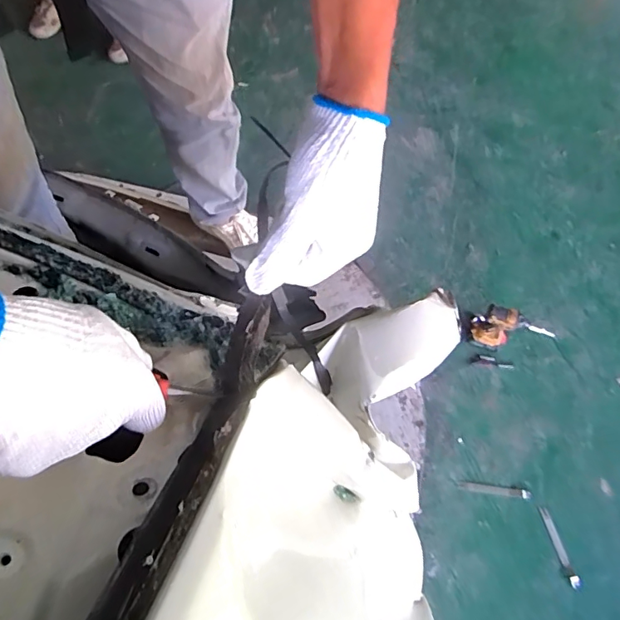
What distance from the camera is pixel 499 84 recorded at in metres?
2.174

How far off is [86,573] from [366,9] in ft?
1.228

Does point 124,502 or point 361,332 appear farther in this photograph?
point 361,332

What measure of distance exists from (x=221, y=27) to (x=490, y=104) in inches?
72.38

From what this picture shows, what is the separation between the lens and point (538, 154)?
2055 mm

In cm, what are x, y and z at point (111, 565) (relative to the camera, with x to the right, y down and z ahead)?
(-11.5, 14.8, 28.7)

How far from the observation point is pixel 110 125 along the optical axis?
207.1 cm

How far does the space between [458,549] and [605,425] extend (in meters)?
0.647

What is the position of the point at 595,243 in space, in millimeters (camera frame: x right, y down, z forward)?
(1091, -256, 1937)

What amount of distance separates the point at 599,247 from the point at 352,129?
195.5 centimetres

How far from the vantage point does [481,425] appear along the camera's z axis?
66.52 inches

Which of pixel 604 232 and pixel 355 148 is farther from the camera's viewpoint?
pixel 604 232

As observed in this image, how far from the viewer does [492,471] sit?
1627 mm

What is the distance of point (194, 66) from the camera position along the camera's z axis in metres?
0.609

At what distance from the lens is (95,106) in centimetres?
205.3

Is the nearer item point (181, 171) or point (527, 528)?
point (181, 171)

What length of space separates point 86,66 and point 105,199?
152.8cm

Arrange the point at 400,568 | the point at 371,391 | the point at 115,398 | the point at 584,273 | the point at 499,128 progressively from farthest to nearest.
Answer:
the point at 499,128 > the point at 584,273 > the point at 400,568 > the point at 371,391 > the point at 115,398

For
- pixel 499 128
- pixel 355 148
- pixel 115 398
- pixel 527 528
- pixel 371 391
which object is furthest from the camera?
pixel 499 128

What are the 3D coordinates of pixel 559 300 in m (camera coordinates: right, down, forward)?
(0.917, -0.035, 1.859)

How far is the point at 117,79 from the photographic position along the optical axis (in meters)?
2.112

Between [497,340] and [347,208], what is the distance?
1507 millimetres

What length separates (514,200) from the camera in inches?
78.80
